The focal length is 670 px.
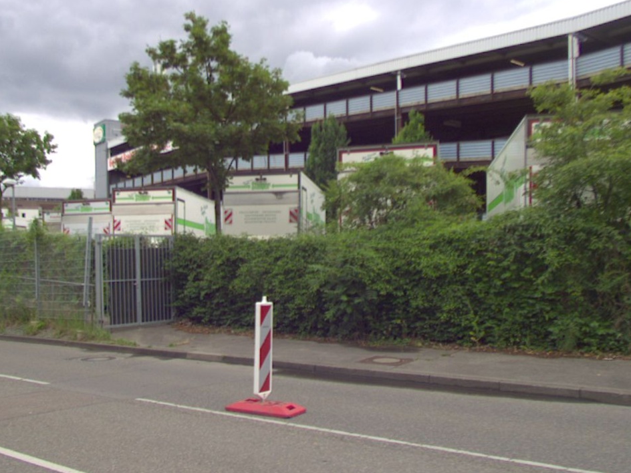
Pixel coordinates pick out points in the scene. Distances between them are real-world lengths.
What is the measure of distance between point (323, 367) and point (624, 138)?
713 centimetres

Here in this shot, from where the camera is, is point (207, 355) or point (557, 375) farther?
point (207, 355)

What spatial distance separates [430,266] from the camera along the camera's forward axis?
12.9m

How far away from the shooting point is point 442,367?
33.5ft

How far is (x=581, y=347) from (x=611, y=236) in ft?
6.11

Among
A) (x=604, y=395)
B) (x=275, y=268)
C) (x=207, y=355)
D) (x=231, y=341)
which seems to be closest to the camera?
(x=604, y=395)

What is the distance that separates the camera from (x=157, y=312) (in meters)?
16.6

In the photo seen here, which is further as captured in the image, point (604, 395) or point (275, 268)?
point (275, 268)

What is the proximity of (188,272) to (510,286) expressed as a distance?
797cm

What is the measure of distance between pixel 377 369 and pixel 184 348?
13.8 feet

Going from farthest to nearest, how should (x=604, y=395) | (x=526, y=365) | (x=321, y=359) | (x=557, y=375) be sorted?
1. (x=321, y=359)
2. (x=526, y=365)
3. (x=557, y=375)
4. (x=604, y=395)

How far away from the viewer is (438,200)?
48.3ft

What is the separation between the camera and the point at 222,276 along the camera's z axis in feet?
51.9

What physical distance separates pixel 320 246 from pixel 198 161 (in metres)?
5.33

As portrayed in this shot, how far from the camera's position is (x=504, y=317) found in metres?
12.6

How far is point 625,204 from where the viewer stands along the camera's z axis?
39.7 feet

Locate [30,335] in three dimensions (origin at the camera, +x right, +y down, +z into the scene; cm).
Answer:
(-709, 240, 1575)

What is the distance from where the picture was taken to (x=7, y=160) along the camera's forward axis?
2769cm

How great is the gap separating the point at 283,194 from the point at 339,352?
10.2 m

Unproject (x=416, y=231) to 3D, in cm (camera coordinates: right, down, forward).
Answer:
(191, -8, 1342)

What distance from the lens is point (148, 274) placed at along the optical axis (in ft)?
53.7

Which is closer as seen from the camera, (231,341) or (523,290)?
(523,290)

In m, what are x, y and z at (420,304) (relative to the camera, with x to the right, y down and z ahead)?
(2.00, 1.30, 13.28)
